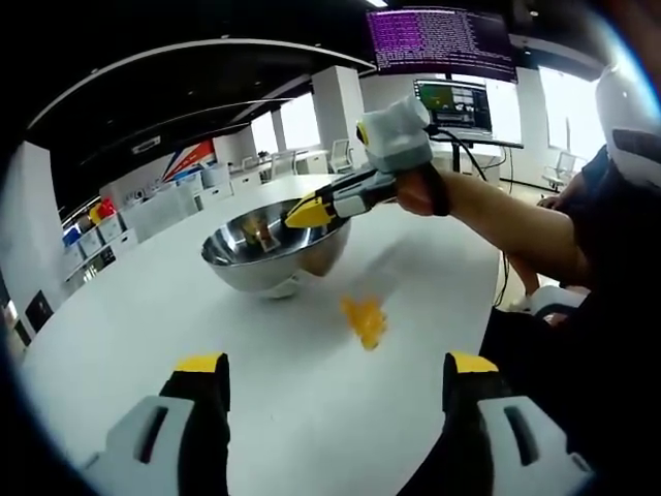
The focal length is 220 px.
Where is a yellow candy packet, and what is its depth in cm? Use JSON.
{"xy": [363, 320], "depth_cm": 22.0}
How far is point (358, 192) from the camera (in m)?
0.219
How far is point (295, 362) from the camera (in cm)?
18.7
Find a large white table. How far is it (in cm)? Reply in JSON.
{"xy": [434, 259], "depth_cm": 29.5}
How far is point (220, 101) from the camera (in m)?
3.650
